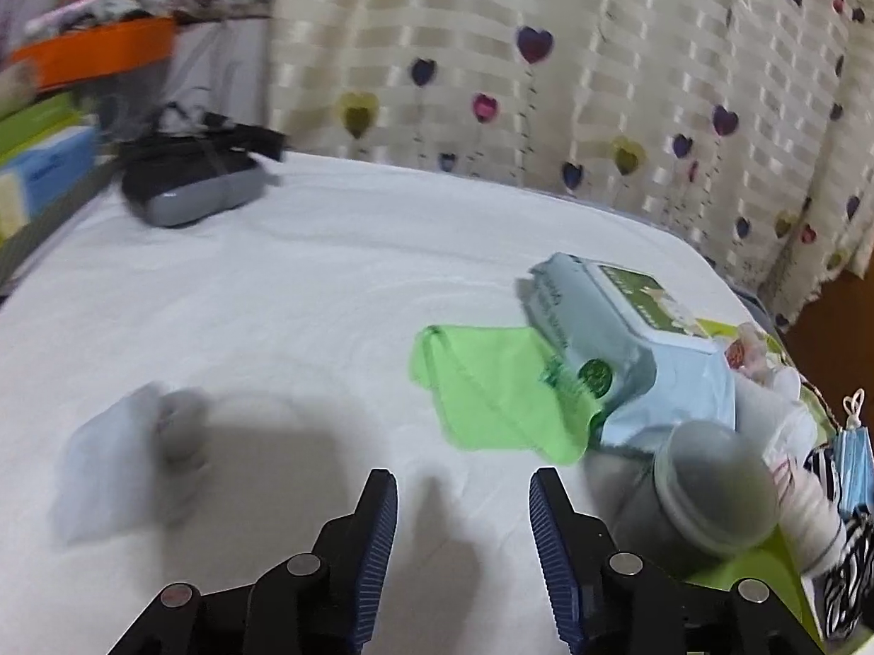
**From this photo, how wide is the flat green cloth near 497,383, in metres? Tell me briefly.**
Measured across, the flat green cloth near 497,383 comes to 0.106m.

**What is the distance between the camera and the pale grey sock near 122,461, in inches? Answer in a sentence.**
The pale grey sock near 122,461 lies at roughly 5.0in from the camera.

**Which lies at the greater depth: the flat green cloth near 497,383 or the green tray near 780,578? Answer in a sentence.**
Between the flat green cloth near 497,383 and the green tray near 780,578, the object deeper in the scene is the flat green cloth.

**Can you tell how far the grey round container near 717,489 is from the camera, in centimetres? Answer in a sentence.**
In this image, the depth of the grey round container near 717,489 is roughly 16.1cm.

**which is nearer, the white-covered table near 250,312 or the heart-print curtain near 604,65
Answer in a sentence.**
Between the white-covered table near 250,312 and the heart-print curtain near 604,65, the one that comes first in depth is the white-covered table.

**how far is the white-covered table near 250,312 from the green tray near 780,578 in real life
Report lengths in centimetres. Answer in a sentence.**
The segment joining the green tray near 780,578 and the white-covered table near 250,312 has a length of 32.1cm.

